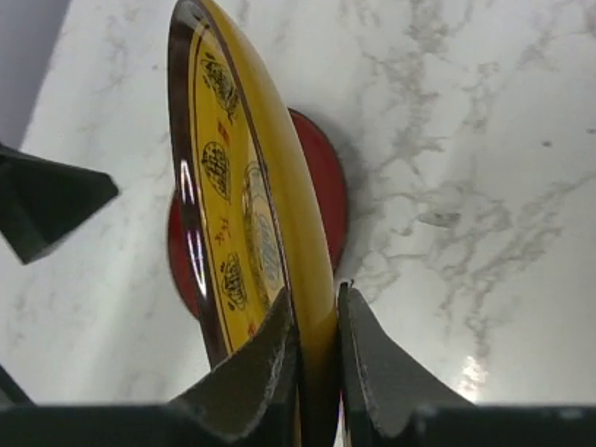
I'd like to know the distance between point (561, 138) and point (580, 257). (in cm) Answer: About 6 cm
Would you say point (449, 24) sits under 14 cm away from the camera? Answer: No
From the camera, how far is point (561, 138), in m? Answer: About 0.29 m
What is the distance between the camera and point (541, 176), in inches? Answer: About 12 in
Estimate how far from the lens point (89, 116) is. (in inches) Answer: About 22 in
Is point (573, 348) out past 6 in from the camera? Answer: Yes
